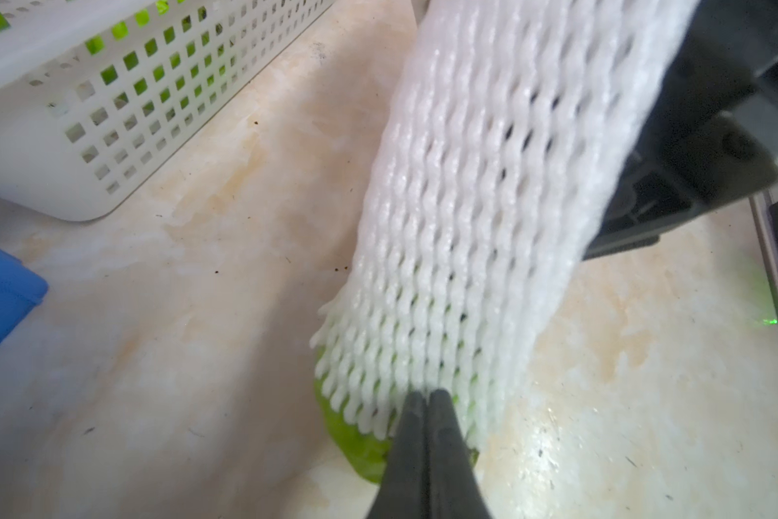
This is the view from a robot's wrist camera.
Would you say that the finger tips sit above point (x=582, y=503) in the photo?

yes

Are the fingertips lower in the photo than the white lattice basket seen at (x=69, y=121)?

yes

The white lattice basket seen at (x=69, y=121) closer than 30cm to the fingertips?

yes

